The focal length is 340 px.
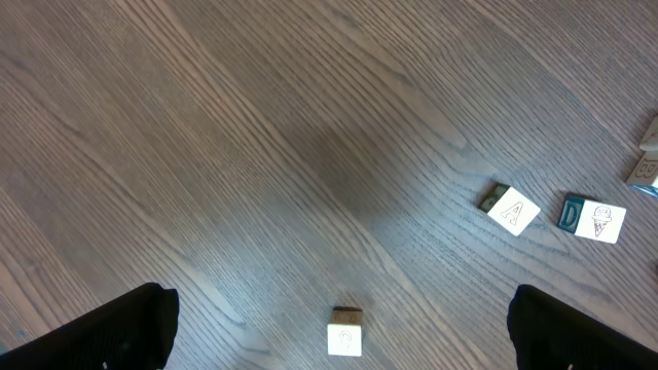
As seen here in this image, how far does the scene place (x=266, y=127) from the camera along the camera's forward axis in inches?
12.95

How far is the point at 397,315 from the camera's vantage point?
1.065ft

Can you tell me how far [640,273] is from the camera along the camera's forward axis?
0.288m

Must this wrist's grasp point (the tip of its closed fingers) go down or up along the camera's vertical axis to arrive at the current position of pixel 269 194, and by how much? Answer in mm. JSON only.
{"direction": "up", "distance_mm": 25}

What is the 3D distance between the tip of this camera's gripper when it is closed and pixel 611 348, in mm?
63

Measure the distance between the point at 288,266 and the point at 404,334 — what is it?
0.132 metres

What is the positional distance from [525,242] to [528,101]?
4.95 inches

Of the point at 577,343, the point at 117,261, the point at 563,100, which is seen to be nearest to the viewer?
the point at 577,343

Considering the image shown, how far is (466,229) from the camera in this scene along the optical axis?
1.010 feet

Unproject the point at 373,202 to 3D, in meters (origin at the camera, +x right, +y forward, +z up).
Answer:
(0.042, 0.319, -0.016)

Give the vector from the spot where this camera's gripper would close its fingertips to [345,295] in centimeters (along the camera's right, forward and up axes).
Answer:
(1.7, 23.6, -7.5)

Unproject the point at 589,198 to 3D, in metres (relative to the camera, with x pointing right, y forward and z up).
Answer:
(0.227, 0.289, -0.011)

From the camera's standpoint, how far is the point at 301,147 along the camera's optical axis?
32.5 cm

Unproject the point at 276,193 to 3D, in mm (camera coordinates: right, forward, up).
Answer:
(-54, 333, -8)

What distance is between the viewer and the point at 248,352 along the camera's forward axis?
35.3cm

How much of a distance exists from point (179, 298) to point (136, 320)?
0.317 m

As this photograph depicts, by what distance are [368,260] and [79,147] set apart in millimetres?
335

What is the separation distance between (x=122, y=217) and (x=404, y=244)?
0.301 m

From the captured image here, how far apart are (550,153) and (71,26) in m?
0.495

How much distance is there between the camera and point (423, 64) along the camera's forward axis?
0.991 feet

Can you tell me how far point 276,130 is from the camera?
32.8 cm

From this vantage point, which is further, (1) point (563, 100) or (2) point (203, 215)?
(2) point (203, 215)

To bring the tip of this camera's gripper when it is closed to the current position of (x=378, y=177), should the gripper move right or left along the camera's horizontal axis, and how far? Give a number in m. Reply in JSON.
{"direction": "right", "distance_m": 0.047}

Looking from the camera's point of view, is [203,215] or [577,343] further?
[203,215]

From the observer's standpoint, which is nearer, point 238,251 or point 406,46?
point 406,46

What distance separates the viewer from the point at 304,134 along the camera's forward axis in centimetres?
32.4

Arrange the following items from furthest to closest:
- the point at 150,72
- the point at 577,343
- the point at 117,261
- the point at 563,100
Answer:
the point at 117,261 > the point at 150,72 > the point at 563,100 > the point at 577,343
